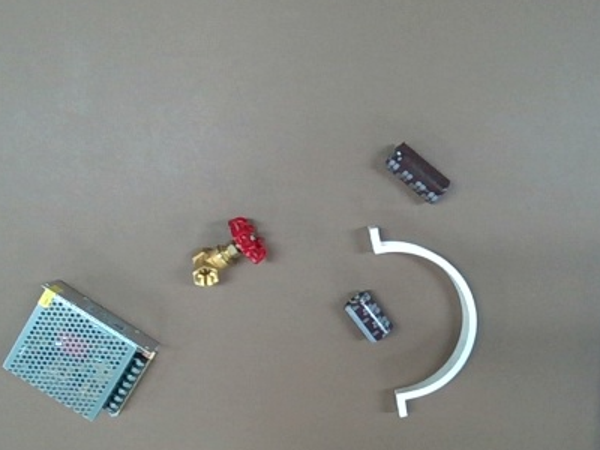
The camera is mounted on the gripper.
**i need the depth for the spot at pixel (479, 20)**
58.6 cm

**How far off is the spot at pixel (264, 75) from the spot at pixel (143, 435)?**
40.5 cm

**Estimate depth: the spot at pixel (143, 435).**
61.9 cm

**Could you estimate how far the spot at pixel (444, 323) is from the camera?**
60.5 cm

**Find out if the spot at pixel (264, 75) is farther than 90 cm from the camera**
no

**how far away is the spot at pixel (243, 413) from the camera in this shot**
61.5 cm

